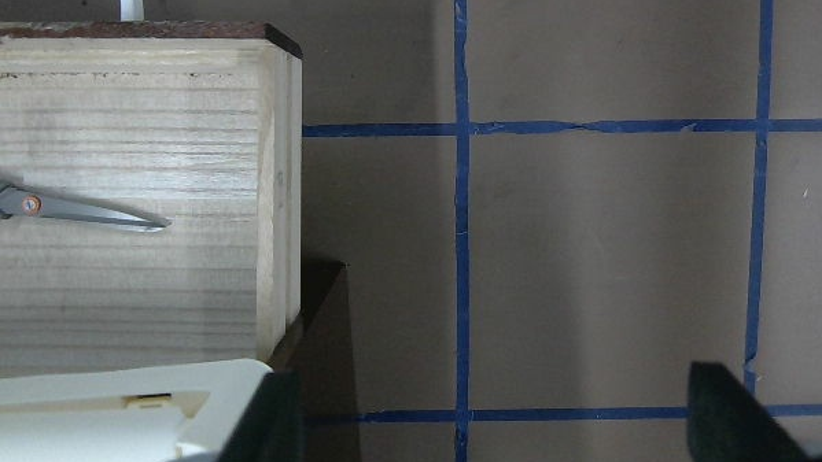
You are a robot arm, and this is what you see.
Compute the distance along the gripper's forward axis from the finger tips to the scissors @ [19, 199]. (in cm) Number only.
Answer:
23.3
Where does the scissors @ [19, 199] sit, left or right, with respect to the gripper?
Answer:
left
